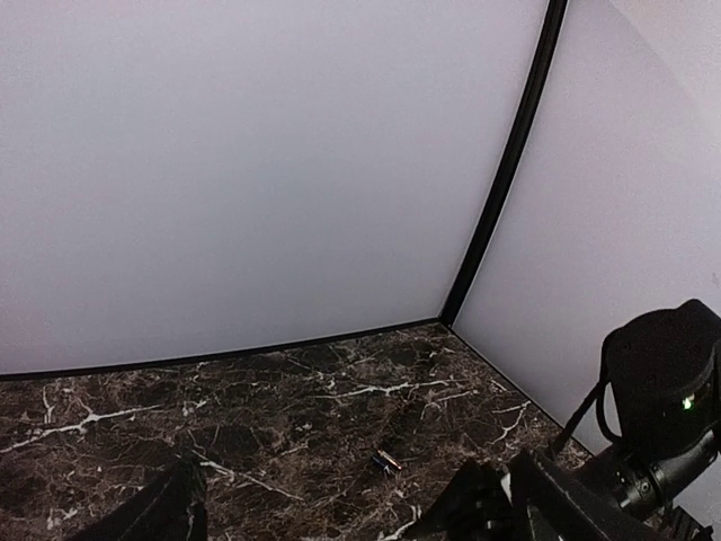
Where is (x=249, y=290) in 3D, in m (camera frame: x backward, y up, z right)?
(-0.615, -0.029, -0.165)

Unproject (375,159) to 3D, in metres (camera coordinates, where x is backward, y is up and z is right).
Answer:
(-0.623, 0.187, 0.041)

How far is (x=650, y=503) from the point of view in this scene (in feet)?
0.444

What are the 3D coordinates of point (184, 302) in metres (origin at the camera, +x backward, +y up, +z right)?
(-0.555, -0.047, -0.256)

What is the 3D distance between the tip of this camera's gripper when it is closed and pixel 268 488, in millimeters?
406

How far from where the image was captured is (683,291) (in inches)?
20.16

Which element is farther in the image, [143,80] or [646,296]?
[646,296]

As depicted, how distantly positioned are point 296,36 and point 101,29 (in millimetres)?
253

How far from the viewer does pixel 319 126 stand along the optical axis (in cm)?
53.9

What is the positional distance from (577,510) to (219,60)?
20.39 inches

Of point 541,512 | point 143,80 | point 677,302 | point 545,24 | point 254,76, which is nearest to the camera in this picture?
point 541,512

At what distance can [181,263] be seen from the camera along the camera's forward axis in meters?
0.525

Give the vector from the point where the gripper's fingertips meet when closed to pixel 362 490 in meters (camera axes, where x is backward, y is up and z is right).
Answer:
(-0.360, -0.233, 0.012)

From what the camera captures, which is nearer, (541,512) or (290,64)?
(541,512)

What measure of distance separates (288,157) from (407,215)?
0.280 meters

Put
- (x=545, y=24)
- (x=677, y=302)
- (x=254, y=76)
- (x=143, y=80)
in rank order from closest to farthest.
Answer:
(x=143, y=80)
(x=254, y=76)
(x=677, y=302)
(x=545, y=24)

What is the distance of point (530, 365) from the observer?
2.619 feet

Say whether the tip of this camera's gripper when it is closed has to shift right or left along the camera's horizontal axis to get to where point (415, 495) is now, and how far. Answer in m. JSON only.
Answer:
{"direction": "right", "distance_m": 0.085}

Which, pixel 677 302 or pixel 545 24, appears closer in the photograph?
pixel 677 302

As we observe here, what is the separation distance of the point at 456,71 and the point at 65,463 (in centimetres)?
85.0

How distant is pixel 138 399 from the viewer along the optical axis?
1.562 feet

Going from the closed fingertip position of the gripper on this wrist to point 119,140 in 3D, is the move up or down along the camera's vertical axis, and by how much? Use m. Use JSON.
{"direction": "up", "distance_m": 0.215}

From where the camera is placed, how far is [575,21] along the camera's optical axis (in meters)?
0.616

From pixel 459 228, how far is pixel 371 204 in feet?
0.877

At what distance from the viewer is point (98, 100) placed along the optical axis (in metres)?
0.357

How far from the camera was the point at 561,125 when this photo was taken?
695 mm
